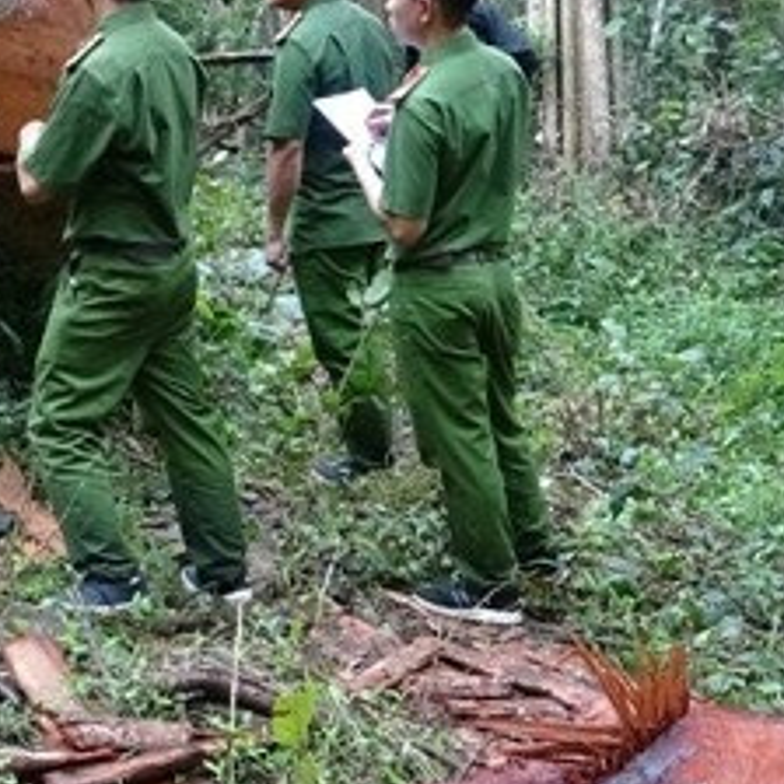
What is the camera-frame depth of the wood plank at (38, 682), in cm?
505.1
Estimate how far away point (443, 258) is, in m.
5.789
